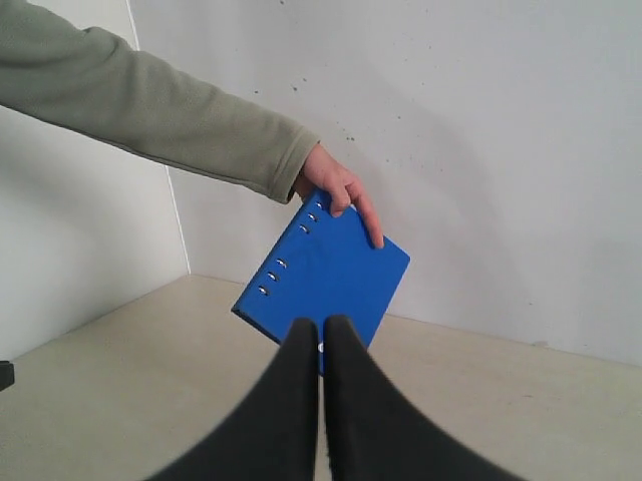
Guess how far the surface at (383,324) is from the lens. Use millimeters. Estimated at 854mm.
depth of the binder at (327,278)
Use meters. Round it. The depth is 0.51m.
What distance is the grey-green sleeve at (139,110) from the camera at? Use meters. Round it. That's 0.46m.
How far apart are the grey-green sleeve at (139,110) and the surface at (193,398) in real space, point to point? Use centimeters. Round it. roughly 44cm
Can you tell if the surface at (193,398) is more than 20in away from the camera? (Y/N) Y
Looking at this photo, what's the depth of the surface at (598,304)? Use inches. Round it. About 26in from the camera.
